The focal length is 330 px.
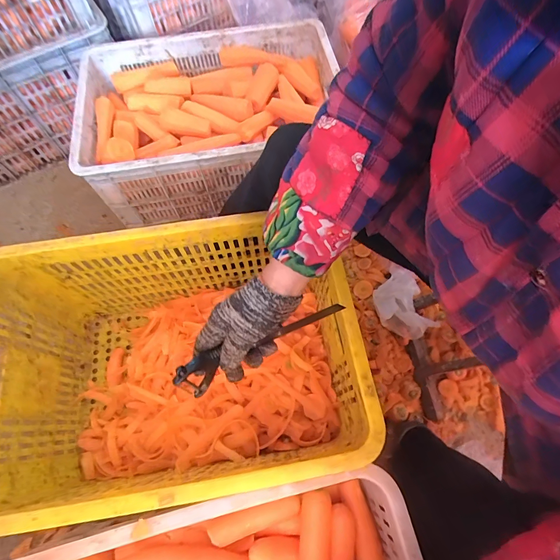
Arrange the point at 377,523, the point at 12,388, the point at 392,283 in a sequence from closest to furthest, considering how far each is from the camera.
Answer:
the point at 377,523
the point at 12,388
the point at 392,283

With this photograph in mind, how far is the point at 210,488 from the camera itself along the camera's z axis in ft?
1.215

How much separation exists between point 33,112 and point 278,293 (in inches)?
33.58

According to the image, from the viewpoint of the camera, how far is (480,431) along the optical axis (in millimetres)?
651

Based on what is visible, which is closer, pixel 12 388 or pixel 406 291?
pixel 12 388

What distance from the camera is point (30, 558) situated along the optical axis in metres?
0.347

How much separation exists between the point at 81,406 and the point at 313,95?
2.619 ft

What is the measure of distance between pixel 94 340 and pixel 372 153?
689 millimetres

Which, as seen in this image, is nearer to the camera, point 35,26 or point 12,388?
point 12,388

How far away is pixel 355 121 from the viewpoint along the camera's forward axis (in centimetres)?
29.7

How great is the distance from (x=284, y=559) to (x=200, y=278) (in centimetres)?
46.0

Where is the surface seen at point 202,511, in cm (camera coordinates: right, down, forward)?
(-8.6, 25.6, 36.5)

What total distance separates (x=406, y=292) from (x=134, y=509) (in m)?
0.586

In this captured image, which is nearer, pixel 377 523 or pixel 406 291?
pixel 377 523

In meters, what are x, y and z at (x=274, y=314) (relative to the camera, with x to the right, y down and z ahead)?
(-0.006, 0.034, 0.330)

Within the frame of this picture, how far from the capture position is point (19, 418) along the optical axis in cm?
50.3

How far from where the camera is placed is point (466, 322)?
0.248m

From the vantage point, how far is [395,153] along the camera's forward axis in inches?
12.20

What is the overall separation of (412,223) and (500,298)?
0.170m

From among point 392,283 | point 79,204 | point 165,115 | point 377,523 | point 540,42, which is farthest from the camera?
point 79,204

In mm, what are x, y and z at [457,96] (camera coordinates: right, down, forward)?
(97, -100, 180)

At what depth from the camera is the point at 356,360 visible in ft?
1.404

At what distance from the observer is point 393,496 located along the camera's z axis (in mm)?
365
